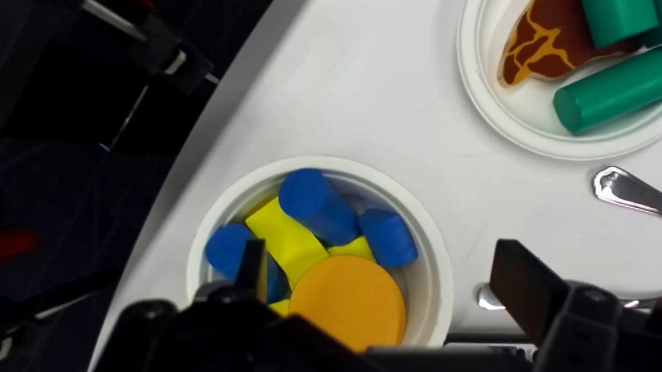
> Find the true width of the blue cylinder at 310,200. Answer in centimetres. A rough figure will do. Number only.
3
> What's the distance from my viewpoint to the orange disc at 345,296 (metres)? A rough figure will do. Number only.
0.25
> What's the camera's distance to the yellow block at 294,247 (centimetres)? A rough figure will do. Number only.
25
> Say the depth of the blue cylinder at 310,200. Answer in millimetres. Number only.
227
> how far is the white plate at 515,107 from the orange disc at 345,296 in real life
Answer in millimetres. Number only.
167
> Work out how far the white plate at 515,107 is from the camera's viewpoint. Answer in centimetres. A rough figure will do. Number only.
28
